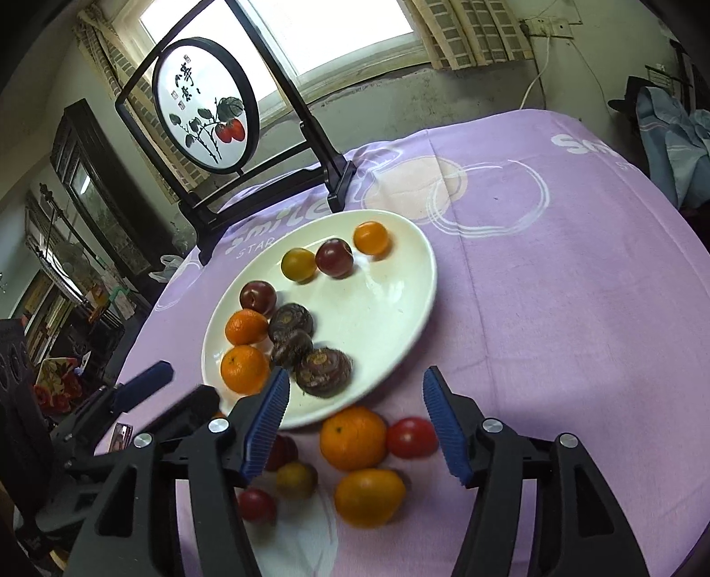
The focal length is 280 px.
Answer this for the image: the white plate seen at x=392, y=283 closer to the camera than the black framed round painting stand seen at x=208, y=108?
Yes.

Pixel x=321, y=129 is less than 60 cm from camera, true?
Yes.

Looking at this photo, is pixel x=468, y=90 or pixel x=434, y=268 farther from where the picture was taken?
Pixel x=468, y=90.

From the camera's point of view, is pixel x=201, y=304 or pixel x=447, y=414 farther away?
Pixel x=201, y=304.

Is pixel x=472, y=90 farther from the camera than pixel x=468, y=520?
Yes.

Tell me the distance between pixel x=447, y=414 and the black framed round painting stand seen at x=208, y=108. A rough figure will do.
53 cm.

